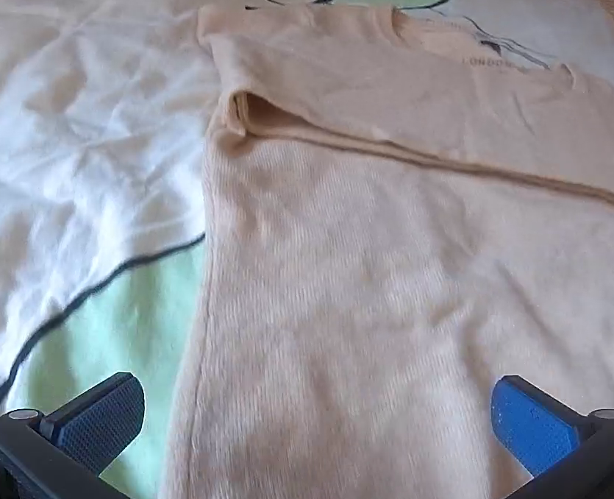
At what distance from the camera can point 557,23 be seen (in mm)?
521

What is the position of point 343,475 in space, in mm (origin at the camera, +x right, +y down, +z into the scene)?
(11, 72, 164)

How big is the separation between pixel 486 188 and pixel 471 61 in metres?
0.145

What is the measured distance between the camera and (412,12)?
436 mm

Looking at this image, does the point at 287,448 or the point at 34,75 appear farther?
the point at 34,75

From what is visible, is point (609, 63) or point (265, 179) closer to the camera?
point (265, 179)

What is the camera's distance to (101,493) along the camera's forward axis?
70mm

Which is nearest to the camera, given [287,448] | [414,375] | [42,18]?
[287,448]

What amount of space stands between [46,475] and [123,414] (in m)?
0.045

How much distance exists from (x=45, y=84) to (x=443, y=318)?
0.235 metres

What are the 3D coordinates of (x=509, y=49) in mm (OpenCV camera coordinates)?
(174, -173, 430)

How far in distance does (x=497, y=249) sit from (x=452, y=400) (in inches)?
3.61

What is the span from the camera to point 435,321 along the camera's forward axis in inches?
8.31

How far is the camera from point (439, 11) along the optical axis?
44.9 cm

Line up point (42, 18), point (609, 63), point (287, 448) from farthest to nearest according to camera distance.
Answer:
point (609, 63) → point (42, 18) → point (287, 448)

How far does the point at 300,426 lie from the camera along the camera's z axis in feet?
0.564

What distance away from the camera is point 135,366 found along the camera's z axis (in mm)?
179

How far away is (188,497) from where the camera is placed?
0.146m

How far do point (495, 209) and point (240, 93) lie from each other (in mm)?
143

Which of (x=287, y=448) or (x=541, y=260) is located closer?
(x=287, y=448)

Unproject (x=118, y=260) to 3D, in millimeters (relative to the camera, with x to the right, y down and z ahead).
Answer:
(-73, 4, 204)

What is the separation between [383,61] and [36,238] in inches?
9.56

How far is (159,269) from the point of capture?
0.676 ft
